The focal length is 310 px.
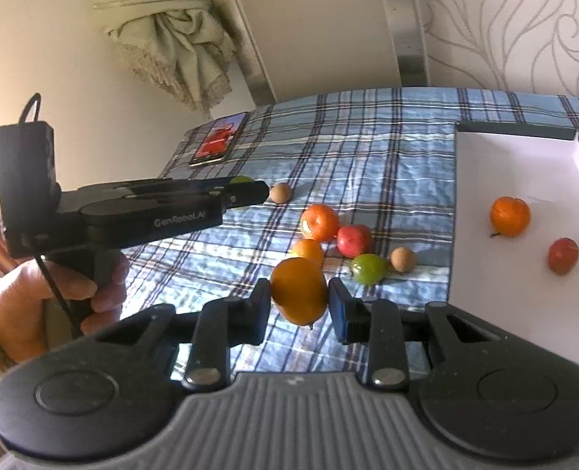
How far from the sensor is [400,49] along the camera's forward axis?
1.536ft

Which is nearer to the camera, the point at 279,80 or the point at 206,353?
the point at 206,353

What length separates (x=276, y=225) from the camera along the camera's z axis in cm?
35.8

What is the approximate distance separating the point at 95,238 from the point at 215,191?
0.085 m

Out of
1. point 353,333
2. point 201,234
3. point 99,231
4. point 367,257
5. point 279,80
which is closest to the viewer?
point 353,333

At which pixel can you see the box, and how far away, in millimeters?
[517,134], 289 millimeters

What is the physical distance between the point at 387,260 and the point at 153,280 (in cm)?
26.4

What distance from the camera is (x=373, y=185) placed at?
1.143 feet

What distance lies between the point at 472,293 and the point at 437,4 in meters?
0.518

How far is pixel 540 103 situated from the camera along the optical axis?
33.9 cm

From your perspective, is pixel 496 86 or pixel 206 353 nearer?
pixel 206 353

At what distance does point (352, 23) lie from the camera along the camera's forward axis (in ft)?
1.540

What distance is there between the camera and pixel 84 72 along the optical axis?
1.454ft

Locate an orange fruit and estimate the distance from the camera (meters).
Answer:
(299, 290), 0.127 meters

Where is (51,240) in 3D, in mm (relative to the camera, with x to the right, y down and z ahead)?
(-132, 6, 139)

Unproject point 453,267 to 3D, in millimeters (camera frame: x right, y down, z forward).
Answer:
(139, 30, 242)

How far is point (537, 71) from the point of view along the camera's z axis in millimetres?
411

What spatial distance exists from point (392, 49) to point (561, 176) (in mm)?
376

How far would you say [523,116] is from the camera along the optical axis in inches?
13.39
